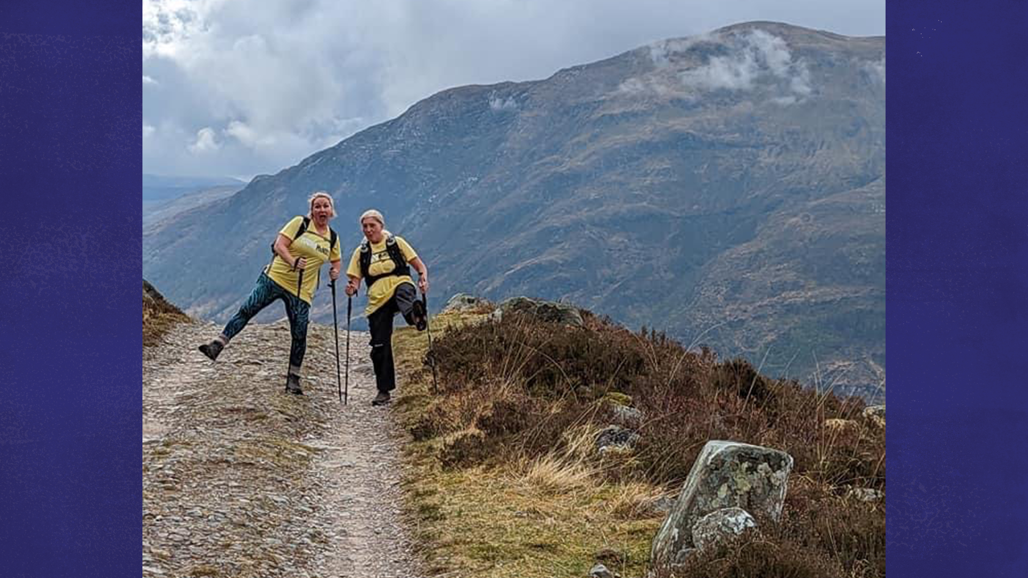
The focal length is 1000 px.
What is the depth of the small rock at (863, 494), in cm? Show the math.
Endpoints: (847, 493), (884, 496)
Real size ≈ 29.2 cm
Size in pixels = √((884 - 847)² + (496 - 493)²) = 37 px
Distance from the camera = focal length · real size / size in pixels = 1000 · 29.2 / 37 = 789.2 cm
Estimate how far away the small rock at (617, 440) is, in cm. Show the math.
Endpoints: (595, 438), (639, 438)
Real size ≈ 39.0 cm
Size in pixels = 639 - 595 = 44 px
Distance from the camera = focal length · real size / size in pixels = 1000 · 39.0 / 44 = 886.4 cm
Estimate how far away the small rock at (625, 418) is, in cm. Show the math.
Endpoints: (612, 416), (642, 416)
Real size ≈ 29.4 cm
Size in pixels = 642 - 612 = 30 px
Distance from the camera = focal length · real size / size in pixels = 1000 · 29.4 / 30 = 980.0 cm
